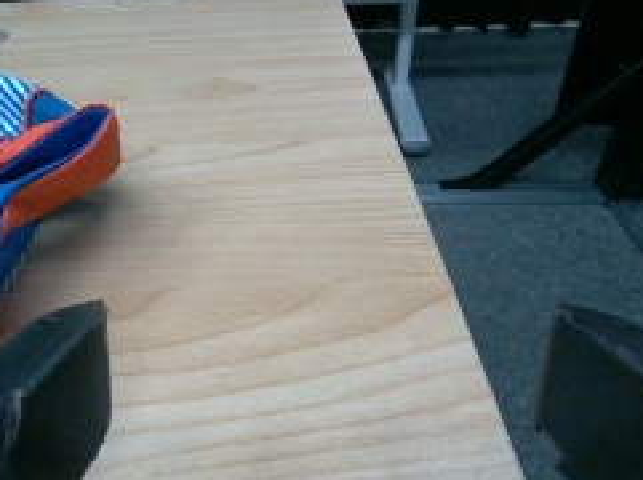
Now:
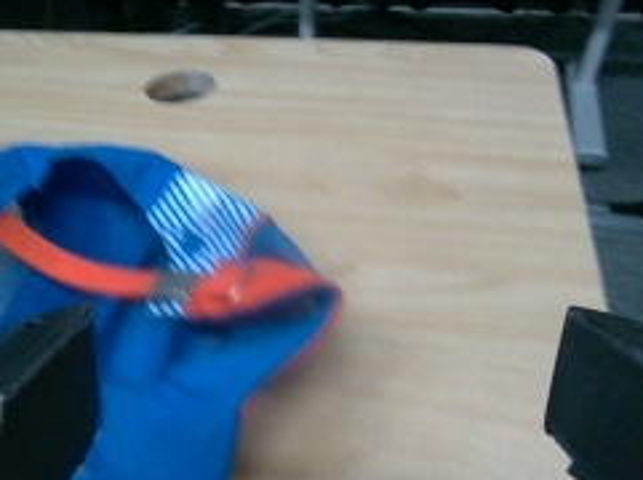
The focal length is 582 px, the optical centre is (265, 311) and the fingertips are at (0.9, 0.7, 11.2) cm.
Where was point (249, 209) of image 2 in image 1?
[25, 85]
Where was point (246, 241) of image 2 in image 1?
[25, 117]
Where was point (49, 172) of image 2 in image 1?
out of view
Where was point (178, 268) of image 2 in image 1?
out of view
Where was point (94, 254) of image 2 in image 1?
out of view
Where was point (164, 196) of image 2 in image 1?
out of view
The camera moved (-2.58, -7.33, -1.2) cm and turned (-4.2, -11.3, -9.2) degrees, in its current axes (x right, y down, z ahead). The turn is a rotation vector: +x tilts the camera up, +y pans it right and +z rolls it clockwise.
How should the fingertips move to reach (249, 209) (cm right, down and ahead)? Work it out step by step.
Match in image 1: (25, 85)
Lens distortion: small
With the camera's turn undone = (25, 85) rotated by (4.2, 11.3, 9.2) degrees = (186, 22)
Parallax in y = 22 - 209 = -187 px
Pixels from centre = 22 - 311 = -289 px
Depth = (focal length × move down - pixels from centre × move ahead) / parallax = (582 × (-7.33) - (-289) × (-1.2)) / (-187) = (-4266.06 - 346.8) / (-187) = -4612.86 / (-187) = 24.7 cm
Right of the camera = (x - centre x) × depth / focal length = (249 - 265) × 24.7 / 582 = -0.7 cm
Down from the camera = (y - centre y) × depth / focal length = (209 - 311) × 24.7 / 582 = -4.3 cm
Offset = (right, down, depth) - fingertips = (-0.7, -4.3, 24.7) - (0.9, 0.7, 11.2) = (-1.6, -5.0, 13.5) cm
Would closing now pinch that exact spot? no
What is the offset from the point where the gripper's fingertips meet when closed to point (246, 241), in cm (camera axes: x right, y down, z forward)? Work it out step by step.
Match in image 1: (25, 117)
Lens distortion: small
With the camera's turn undone = (25, 117) rotated by (4.2, 11.3, 9.2) degrees = (181, 54)
Parallax in y = 54 - 241 = -187 px
Pixels from centre = 54 - 311 = -257 px
Depth = (focal length × move down - pixels from centre × move ahead) / parallax = (582 × (-7.33) - (-257) × (-1.2)) / (-187) = (-4266.06 - 308.4) / (-187) = -4574.46 / (-187) = 24.5 cm
Right of the camera = (x - centre x) × depth / focal length = (246 - 265) × 24.5 / 582 = -0.8 cm
Down from the camera = (y - centre y) × depth / focal length = (241 - 311) × 24.5 / 582 = -2.9 cm
Offset = (right, down, depth) - fingertips = (-0.8, -2.9, 24.5) - (0.9, 0.7, 11.2) = (-1.7, -3.6, 13.3) cm
Would closing now pinch that exact spot? no
